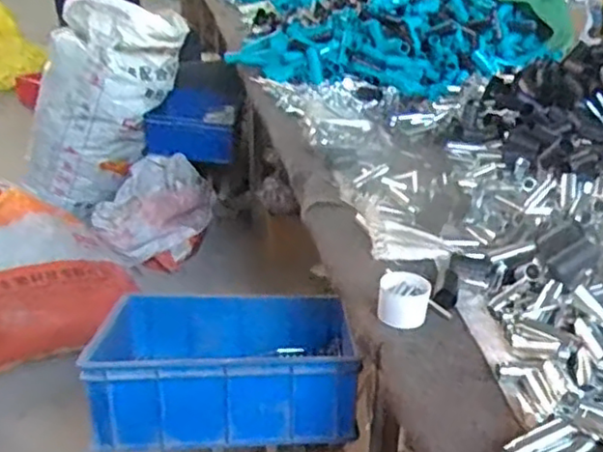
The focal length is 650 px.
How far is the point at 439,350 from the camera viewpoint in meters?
0.77

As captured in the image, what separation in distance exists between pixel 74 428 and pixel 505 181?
1.01 metres

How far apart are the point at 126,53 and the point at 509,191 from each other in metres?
1.51

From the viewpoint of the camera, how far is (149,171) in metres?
2.22

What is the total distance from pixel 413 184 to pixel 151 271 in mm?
1099

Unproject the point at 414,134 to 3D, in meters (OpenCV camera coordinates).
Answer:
(0.261, -0.206, 1.485)

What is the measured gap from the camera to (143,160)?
7.411ft

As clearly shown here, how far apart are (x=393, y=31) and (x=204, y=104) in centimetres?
82.0

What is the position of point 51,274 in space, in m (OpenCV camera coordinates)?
(-0.583, 0.124, 1.650)

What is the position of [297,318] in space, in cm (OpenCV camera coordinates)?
(-0.5, 17.7, 123.7)

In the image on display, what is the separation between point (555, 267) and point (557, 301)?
0.06 metres

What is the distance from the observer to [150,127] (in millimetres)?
2363

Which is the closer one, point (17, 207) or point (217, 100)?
point (17, 207)

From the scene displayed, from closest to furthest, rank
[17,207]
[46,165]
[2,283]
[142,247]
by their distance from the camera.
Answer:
[2,283] → [17,207] → [142,247] → [46,165]

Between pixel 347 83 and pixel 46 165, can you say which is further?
pixel 46 165

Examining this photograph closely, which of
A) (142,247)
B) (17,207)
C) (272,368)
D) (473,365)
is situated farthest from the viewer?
(142,247)

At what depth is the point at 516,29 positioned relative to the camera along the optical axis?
2.06 meters

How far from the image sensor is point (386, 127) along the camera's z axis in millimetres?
1560

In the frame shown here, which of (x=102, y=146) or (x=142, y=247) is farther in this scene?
(x=102, y=146)

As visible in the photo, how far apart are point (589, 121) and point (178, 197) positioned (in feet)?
4.52

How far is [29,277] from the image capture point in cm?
162.3

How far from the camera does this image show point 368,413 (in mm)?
942

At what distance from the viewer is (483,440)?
0.63m
